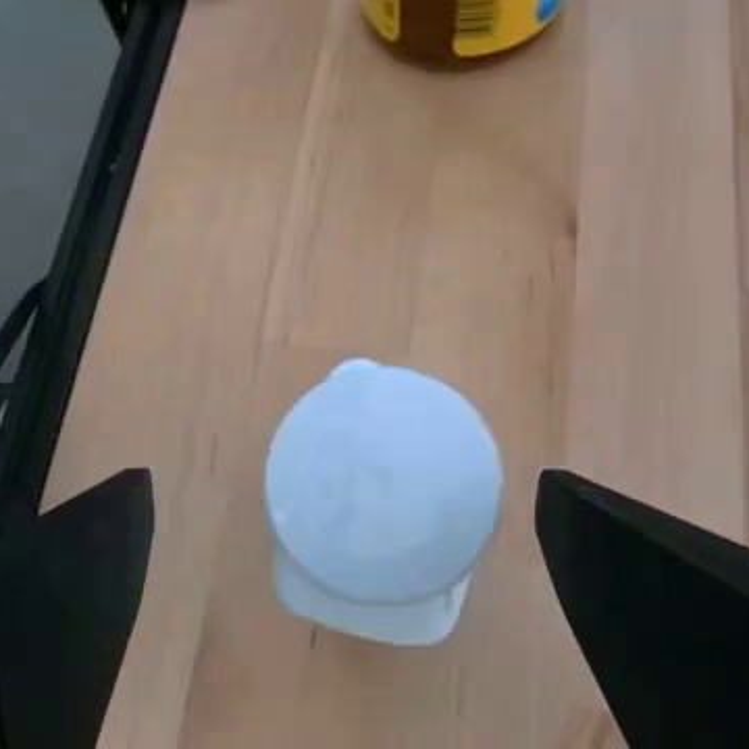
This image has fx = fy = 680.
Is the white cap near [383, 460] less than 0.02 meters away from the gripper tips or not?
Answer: Yes.
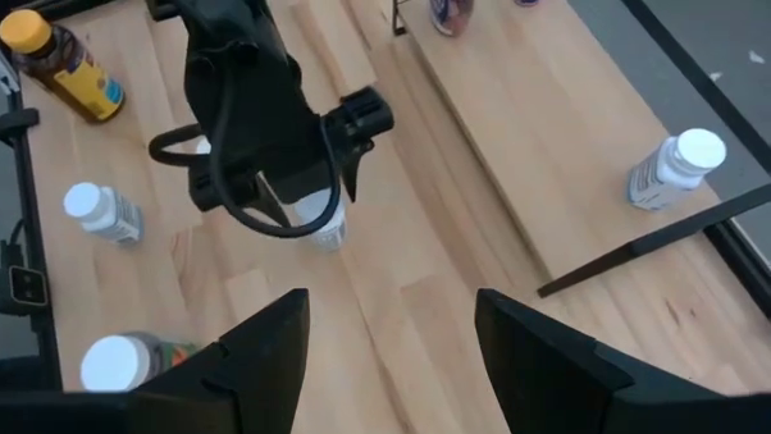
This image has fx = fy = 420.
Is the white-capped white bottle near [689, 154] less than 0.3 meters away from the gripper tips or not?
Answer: No.
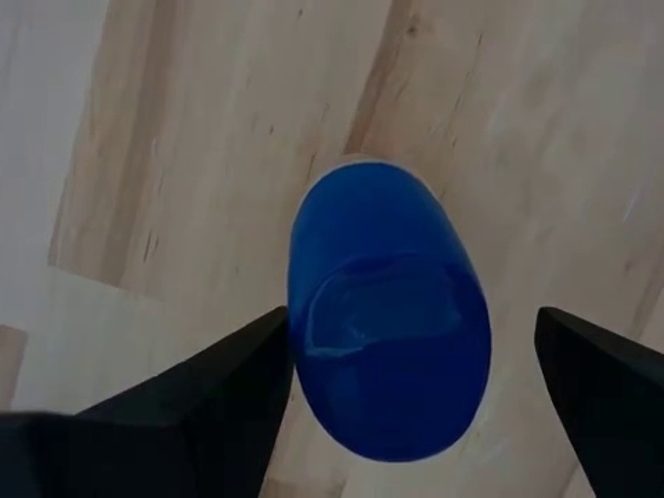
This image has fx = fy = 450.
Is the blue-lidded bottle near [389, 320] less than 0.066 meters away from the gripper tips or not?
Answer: Yes.
